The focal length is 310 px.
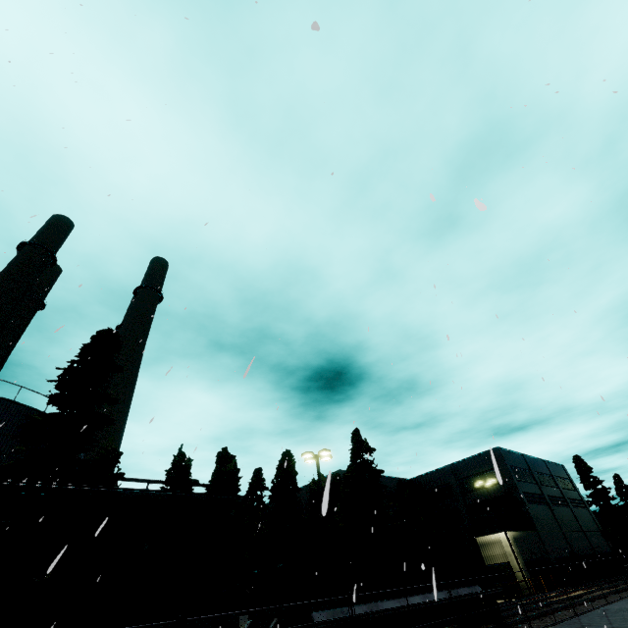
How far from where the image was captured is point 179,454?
41.3 m

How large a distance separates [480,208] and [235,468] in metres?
42.2

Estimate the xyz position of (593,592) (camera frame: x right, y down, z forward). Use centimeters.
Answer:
(2218, 2211, 2495)

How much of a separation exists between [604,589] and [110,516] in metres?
39.0

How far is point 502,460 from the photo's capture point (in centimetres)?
4331

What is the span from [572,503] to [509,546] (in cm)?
2833

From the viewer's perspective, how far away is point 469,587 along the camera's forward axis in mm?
14859

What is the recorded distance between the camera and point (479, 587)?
49.8 ft

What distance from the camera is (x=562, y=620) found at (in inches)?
623

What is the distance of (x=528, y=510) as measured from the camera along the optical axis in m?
39.3

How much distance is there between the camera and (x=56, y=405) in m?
18.6

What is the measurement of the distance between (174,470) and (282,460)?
13961 millimetres

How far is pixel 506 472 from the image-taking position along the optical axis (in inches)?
1672

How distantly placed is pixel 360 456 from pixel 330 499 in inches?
310

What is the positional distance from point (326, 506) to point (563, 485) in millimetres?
71065

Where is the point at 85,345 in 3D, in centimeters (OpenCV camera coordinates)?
(-1499, 209, 2062)

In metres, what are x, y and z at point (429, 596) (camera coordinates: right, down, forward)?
(4.85, 11.88, 13.22)

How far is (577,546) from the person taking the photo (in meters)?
42.4
